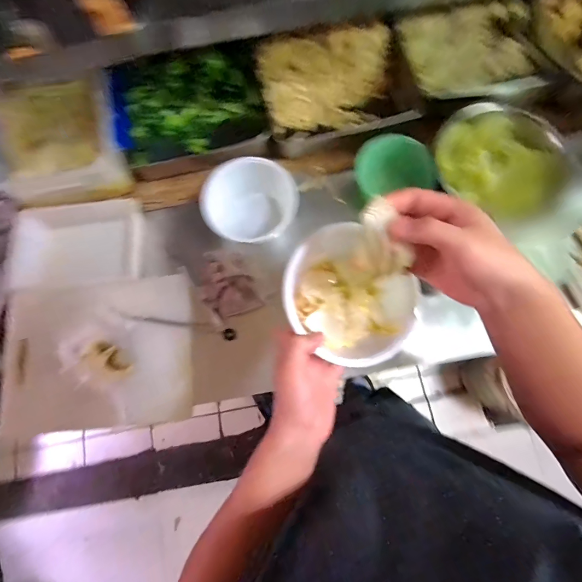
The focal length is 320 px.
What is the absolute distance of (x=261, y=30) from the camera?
627mm

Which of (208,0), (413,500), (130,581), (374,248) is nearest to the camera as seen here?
(374,248)

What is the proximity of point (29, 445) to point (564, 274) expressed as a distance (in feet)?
6.920

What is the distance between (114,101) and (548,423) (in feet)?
2.839

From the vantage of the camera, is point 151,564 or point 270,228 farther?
point 151,564

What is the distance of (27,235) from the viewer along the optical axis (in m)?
0.650

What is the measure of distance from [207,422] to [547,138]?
4.960 feet

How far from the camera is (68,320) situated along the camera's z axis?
70.0 centimetres

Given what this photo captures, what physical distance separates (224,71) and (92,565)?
1.812 meters

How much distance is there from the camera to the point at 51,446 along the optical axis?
1536mm

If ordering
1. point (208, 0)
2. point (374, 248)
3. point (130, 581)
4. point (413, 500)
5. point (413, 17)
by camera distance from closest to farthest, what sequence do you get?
1. point (374, 248)
2. point (413, 500)
3. point (208, 0)
4. point (413, 17)
5. point (130, 581)

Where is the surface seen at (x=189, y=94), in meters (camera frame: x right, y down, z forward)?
(-0.215, -0.415, 0.685)

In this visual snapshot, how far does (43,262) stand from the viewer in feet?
2.203

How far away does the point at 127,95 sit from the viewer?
0.657m

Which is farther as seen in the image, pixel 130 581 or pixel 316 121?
pixel 130 581

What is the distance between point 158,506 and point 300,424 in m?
1.365

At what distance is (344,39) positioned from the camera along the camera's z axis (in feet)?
2.211

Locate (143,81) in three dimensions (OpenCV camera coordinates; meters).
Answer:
(-0.302, -0.426, 0.660)

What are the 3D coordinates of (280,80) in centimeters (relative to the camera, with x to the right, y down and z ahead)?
(-2.1, -43.7, 67.3)

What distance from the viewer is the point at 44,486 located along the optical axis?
1.500m

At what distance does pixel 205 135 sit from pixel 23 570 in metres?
1.822

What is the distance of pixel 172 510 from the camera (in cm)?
134.7

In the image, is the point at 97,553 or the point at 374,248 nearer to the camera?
the point at 374,248
